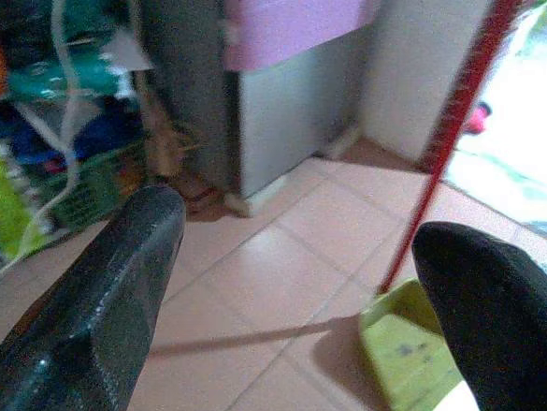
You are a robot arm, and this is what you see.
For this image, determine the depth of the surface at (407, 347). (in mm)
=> 885mm.
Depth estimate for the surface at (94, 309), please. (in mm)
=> 58mm.
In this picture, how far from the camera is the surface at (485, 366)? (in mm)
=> 73mm.
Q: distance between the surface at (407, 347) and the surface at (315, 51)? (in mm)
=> 761mm.
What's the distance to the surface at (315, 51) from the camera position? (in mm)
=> 976mm.
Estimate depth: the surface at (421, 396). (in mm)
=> 814mm.
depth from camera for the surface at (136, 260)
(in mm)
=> 68mm.
